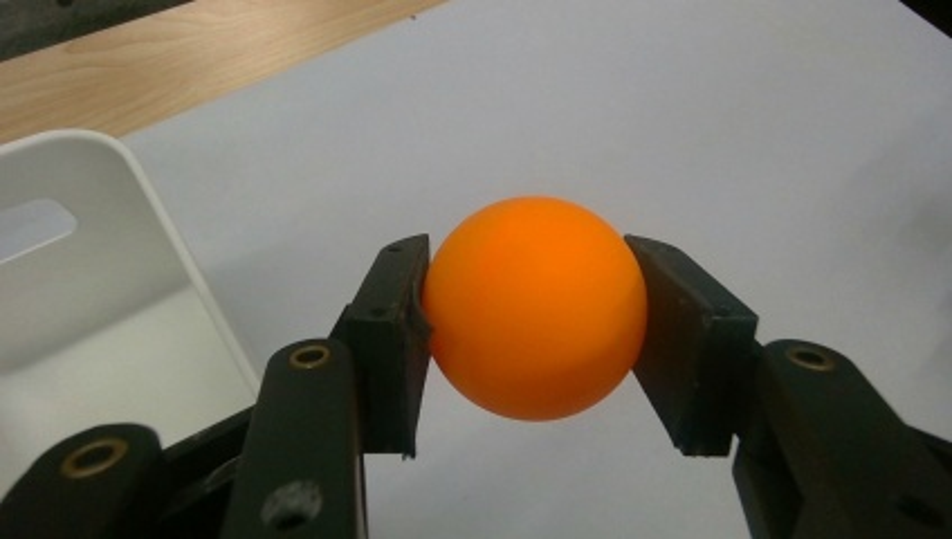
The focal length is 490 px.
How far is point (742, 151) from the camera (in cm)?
32.8
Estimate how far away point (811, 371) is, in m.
0.068
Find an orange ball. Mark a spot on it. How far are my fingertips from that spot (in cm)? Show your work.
Where the fingertips would meet: pixel (519, 278), depth ≈ 11.2 cm
Orange ball: pixel (533, 286), depth ≈ 8.3 cm
Ahead = object depth − fingertip depth = 8.3 − 11.2 = -2.9 cm
Right of the fingertips ≈ 0.0 cm
Down from the fingertips ≈ 0.1 cm
Distance = √(ahead² + right² + down²) = √((-2.9)² + 0.0² + 0.1²) = 2.9 cm
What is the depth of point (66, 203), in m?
0.167
